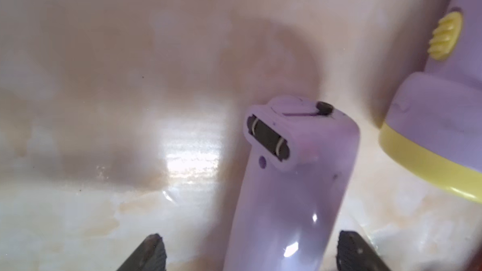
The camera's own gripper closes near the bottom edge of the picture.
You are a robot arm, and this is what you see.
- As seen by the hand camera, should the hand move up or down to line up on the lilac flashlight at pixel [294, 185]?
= up
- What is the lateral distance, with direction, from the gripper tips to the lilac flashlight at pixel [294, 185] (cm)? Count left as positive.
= -1.3
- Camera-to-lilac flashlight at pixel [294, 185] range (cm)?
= 8.0
